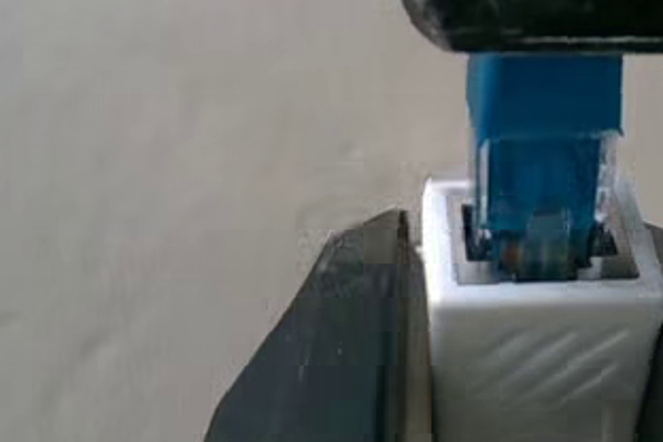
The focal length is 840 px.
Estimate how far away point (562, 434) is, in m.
0.08
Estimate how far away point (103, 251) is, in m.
0.10
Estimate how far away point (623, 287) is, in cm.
7.2
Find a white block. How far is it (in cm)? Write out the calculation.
Position in the image: (538, 364)
Opposite edges: (429, 360), (650, 351)
Span in the image = √((650 - 429)² + (360 - 351)²) = 221 px
Actual span ≈ 1.9 cm
Depth = focal length × actual span / span in the image = 840 × 1.9 / 221 = 7.2 cm
